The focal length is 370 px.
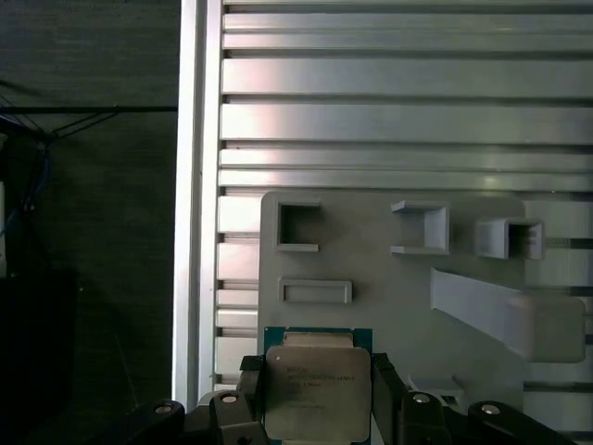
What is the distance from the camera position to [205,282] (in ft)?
1.028

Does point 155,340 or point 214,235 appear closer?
point 214,235

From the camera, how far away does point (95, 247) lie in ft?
3.871

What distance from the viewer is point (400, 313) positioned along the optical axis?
30.0 centimetres

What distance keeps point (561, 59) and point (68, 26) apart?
144.6 centimetres

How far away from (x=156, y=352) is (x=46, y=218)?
56.7 centimetres

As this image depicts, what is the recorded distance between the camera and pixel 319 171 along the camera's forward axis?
314mm

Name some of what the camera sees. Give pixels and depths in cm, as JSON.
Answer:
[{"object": "slatted counter", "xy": [370, 92], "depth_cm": 31.3}, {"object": "cpu", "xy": [318, 399], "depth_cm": 14.8}, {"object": "grey fixture", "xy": [389, 278], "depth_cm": 30.1}]

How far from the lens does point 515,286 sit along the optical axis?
0.299 m

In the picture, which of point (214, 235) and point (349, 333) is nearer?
point (349, 333)

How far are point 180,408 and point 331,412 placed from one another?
0.069 meters

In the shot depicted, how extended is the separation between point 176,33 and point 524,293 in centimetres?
131.7

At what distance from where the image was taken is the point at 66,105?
1212 millimetres

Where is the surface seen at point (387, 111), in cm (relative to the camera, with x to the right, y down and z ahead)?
(7.9, -9.8, 31.3)

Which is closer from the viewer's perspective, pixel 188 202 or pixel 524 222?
pixel 524 222

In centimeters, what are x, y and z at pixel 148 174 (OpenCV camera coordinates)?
(-47.3, -16.7, 118.7)

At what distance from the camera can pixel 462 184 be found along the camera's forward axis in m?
0.308

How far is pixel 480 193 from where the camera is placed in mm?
309
